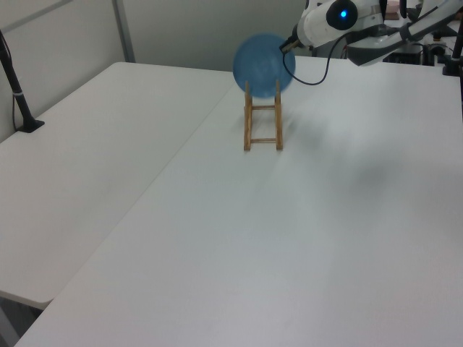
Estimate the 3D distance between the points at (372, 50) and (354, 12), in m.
0.109
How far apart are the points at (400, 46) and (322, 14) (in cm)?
19.9
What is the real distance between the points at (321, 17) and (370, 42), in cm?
13.8
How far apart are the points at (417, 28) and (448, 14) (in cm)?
6.5
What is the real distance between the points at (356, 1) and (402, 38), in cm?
13.9
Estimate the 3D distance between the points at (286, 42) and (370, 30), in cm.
30.0
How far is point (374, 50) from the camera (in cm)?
106.5
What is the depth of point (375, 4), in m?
1.058
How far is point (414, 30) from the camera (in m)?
0.993
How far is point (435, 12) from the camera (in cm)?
94.4
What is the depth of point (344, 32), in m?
1.025
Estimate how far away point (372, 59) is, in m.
1.081
